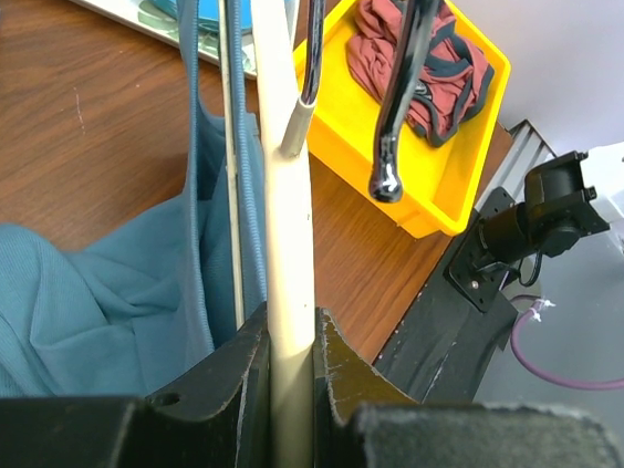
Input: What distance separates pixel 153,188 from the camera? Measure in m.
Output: 0.364 m
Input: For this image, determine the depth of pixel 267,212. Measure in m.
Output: 0.115 m
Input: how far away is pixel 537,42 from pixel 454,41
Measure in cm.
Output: 15.1 cm
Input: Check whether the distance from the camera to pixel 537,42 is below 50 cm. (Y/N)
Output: N
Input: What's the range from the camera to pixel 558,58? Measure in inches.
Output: 25.3 in
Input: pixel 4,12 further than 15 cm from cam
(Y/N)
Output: Y
